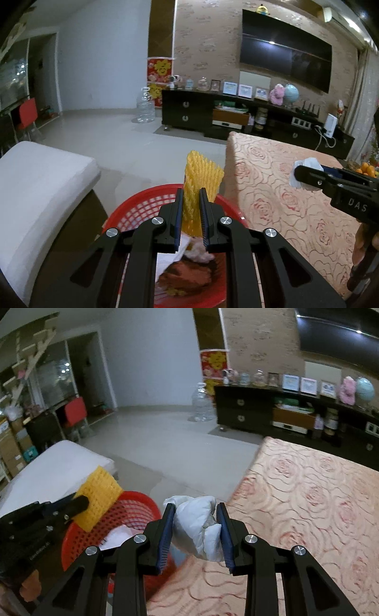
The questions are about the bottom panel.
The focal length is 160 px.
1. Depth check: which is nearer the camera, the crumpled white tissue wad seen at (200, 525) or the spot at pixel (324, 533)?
crumpled white tissue wad seen at (200, 525)
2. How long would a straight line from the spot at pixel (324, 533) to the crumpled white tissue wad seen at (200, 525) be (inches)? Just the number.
11.3
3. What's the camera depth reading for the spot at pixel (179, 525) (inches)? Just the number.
3.8
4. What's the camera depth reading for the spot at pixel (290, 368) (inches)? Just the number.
44.2
